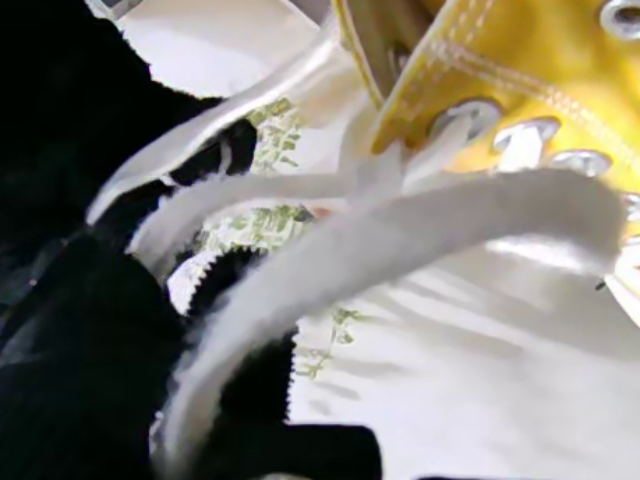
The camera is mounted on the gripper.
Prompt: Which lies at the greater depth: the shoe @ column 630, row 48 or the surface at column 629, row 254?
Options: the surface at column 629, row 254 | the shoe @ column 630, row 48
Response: the surface at column 629, row 254

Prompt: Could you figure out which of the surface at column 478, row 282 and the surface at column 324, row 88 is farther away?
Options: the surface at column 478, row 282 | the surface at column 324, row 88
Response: the surface at column 324, row 88

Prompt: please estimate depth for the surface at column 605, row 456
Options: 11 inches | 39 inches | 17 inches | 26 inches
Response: 17 inches

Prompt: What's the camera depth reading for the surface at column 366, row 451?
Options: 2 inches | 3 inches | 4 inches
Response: 4 inches

